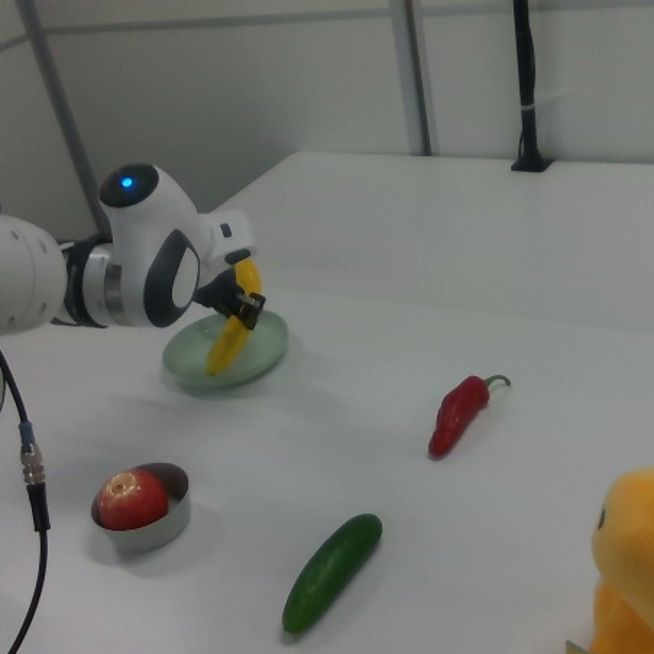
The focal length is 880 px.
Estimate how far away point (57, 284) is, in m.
0.782
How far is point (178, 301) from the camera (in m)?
1.002
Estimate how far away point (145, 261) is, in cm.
97.0
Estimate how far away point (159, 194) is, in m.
0.977
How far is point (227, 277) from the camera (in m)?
1.157
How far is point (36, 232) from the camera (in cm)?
77.4
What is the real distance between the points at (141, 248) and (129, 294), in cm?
5.3
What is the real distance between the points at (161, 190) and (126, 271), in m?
0.099
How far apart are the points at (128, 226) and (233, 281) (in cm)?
22.4
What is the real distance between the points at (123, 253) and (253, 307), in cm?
25.1
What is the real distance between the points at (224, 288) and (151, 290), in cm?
19.7
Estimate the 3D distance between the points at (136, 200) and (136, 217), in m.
0.019
